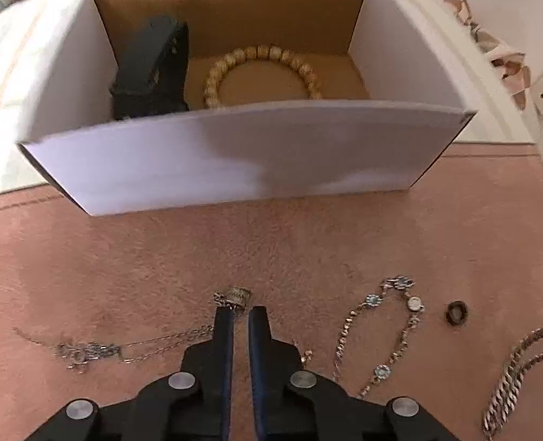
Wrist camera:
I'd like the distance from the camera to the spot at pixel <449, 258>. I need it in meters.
0.166 m.
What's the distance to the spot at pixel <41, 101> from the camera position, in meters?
0.101 m.
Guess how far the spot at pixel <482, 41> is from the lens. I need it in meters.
0.625 m.
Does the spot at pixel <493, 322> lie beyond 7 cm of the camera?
Yep.
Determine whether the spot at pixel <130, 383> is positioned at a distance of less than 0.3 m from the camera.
Yep.
